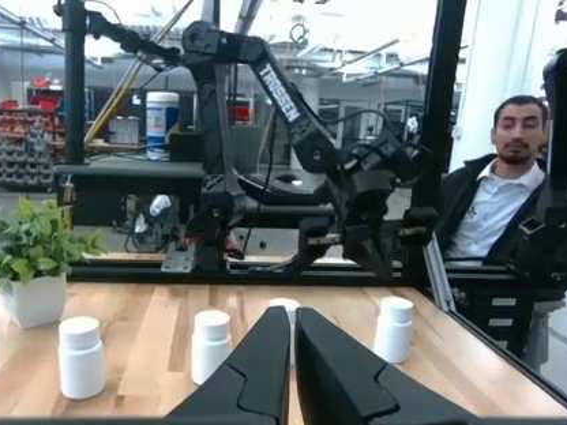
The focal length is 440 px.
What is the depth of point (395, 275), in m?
0.814
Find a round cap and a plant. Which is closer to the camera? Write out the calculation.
Round cap: pixel (79, 327), depth ≈ 44.5 cm
Plant: pixel (34, 252), depth ≈ 56.3 cm
Depths: 44.5 < 56.3
Closer to the camera: round cap
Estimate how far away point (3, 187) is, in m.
4.191
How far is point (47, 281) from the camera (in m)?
0.576
